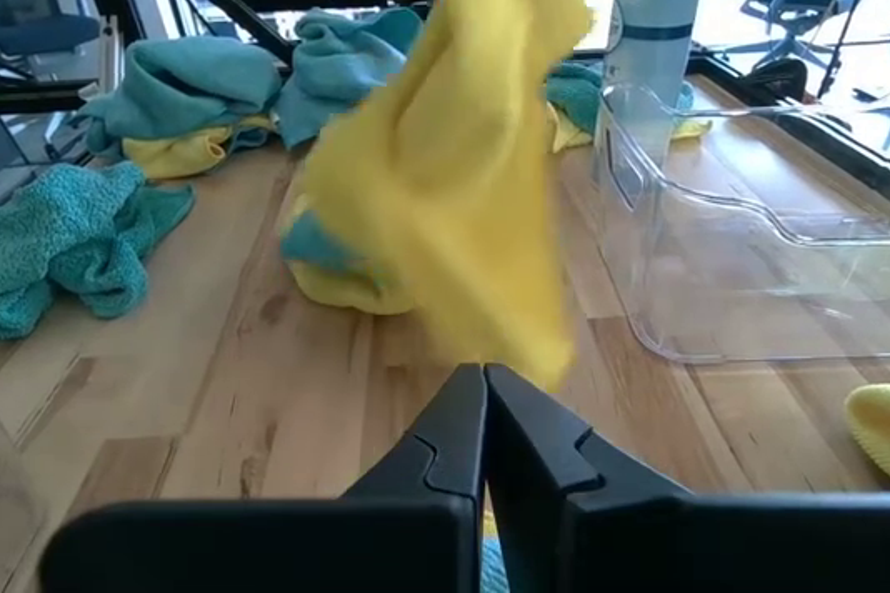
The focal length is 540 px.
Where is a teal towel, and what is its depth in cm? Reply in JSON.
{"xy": [65, 240], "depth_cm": 33.7}
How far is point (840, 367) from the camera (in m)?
0.29
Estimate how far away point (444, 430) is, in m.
0.07
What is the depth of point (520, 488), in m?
0.08
